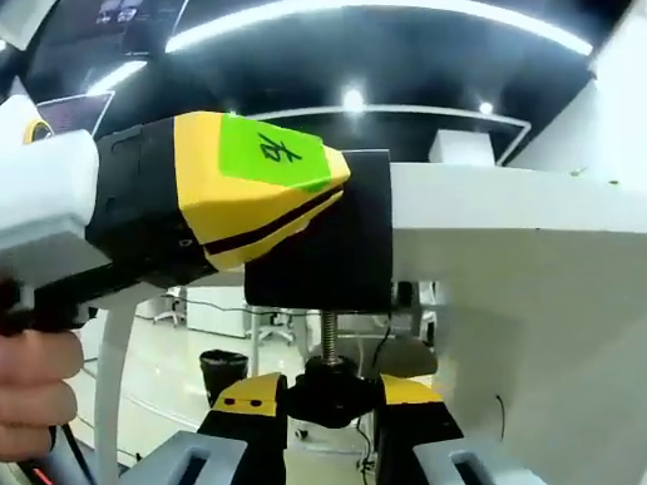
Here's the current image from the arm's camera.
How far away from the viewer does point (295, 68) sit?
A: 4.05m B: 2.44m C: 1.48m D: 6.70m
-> B
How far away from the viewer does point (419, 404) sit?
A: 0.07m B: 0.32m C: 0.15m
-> A
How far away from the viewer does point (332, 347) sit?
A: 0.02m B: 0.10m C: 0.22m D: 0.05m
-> B
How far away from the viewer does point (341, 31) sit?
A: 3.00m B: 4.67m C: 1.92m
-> C
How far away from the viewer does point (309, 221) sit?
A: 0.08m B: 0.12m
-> A
